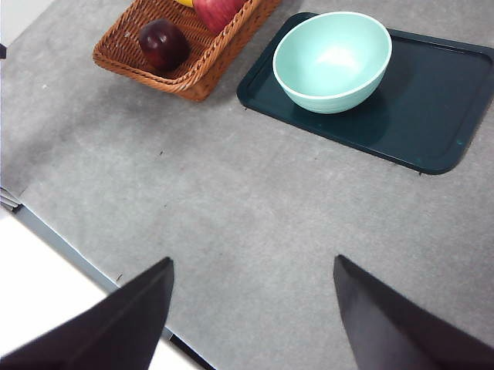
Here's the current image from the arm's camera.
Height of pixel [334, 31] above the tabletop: 1.5 inches.
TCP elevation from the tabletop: 8.3 inches.
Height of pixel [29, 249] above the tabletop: 0.0 inches.
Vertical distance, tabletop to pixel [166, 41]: 2.0 inches.
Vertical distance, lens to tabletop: 12.9 inches.
